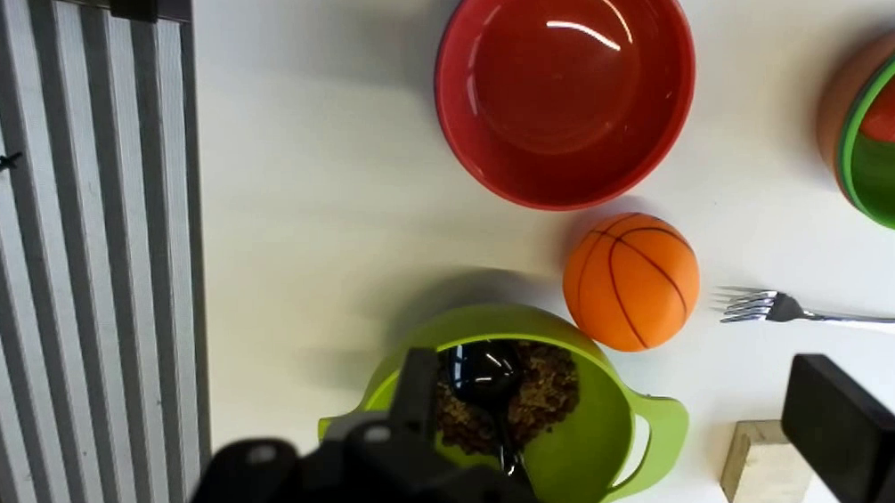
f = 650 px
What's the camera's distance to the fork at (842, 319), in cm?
51 centimeters
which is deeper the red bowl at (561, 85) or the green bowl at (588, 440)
the green bowl
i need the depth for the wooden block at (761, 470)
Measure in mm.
546 millimeters
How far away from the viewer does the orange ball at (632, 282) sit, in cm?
39 centimeters
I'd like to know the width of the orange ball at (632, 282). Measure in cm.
9 centimeters
